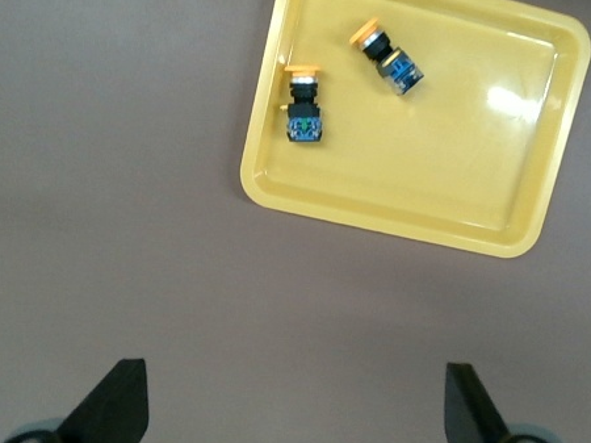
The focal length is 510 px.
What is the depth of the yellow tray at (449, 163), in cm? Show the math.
Physical span ~ 33.2 cm
Edge pixels: (260, 70), (564, 146)
Span in the image = sqrt((564 - 260)**2 + (146 - 70)**2) = 313 px
Depth = focal length * physical span / span in the image = 510 * 33.2 / 313 = 54.1 cm
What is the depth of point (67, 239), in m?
0.553
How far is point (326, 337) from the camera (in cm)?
58.8
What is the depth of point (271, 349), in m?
0.586
